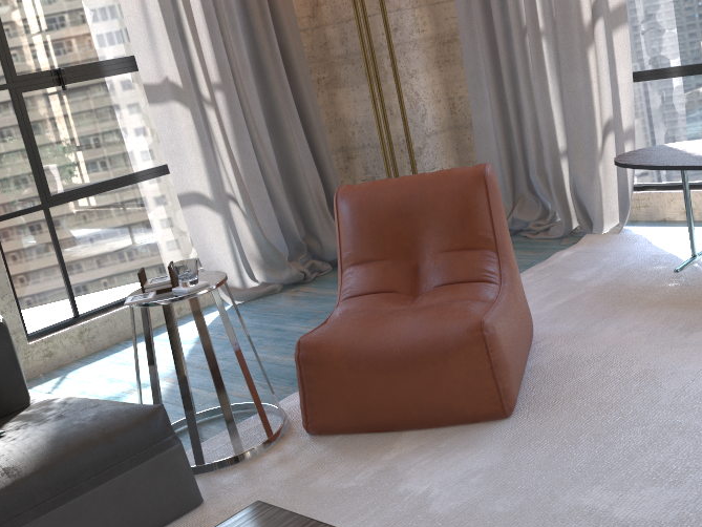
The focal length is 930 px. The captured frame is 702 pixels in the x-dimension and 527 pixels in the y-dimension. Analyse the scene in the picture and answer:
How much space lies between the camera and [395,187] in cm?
371

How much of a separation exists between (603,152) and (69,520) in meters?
3.52

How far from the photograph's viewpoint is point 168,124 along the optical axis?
5165 mm

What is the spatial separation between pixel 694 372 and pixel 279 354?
1927 mm

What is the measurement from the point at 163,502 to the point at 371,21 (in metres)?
3.62

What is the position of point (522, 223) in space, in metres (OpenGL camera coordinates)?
(1.03, 0.24, -5.58)

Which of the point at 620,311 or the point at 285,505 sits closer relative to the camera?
the point at 285,505

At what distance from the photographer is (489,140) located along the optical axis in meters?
5.69

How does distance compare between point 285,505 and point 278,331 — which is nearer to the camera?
point 285,505

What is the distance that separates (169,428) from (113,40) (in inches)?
114

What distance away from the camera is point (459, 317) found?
3.14m

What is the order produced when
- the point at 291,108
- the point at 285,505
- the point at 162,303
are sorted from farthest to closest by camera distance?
the point at 291,108 → the point at 162,303 → the point at 285,505

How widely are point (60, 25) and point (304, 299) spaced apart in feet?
6.34

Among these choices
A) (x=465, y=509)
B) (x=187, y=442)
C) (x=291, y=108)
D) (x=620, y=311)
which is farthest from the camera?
(x=291, y=108)

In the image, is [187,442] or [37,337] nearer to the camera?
[187,442]

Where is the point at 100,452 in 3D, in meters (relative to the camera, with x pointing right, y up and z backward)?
(-0.73, -0.55, -2.77)

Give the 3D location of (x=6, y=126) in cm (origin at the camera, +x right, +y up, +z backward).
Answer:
(-172, 69, -476)

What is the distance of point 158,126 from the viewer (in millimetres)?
5134

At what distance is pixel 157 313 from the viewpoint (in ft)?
17.4

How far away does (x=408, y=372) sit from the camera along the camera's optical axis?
313cm

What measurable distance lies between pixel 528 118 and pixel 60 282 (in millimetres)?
2745

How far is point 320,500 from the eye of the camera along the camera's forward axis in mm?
2848

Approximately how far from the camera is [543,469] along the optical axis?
2.72m
